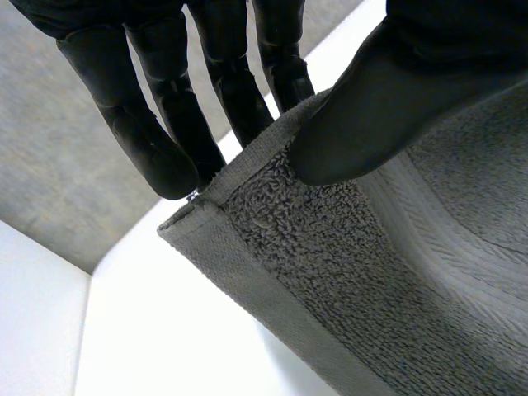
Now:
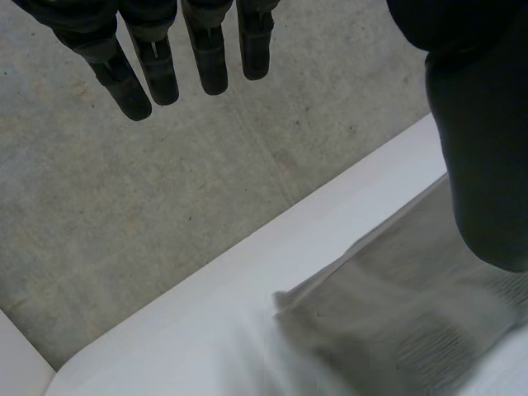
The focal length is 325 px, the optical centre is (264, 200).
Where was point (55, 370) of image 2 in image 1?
[89, 274]
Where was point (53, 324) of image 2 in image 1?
[72, 235]
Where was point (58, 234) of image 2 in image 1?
[45, 146]
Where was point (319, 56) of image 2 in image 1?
out of view
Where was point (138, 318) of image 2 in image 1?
[153, 214]
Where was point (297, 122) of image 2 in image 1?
out of view
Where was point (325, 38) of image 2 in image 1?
out of view
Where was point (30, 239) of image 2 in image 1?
[18, 156]
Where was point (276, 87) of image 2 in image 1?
out of view
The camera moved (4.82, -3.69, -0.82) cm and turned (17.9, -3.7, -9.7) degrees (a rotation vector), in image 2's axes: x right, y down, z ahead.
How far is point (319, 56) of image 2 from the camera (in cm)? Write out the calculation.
In image 1: out of view, so can't triangulate
Estimated depth: about 72.6 cm
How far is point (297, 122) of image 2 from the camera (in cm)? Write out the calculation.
In image 1: out of view, so can't triangulate
Estimated depth: about 72.0 cm
